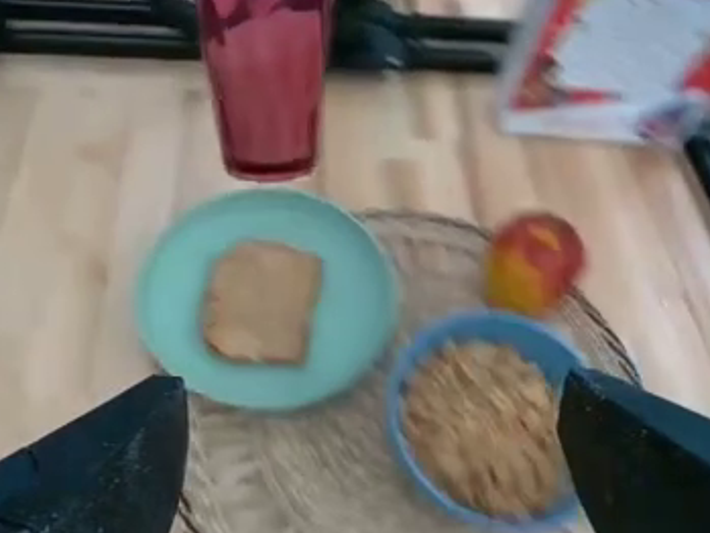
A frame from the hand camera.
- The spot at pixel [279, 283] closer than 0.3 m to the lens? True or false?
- false
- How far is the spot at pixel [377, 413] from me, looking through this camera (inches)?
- around 19.5 in
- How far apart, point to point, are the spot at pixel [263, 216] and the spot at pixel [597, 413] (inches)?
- around 18.7 in
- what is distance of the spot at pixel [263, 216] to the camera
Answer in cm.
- around 55.4 cm
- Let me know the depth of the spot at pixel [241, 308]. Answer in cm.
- around 50.6 cm
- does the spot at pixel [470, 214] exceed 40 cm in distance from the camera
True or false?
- true
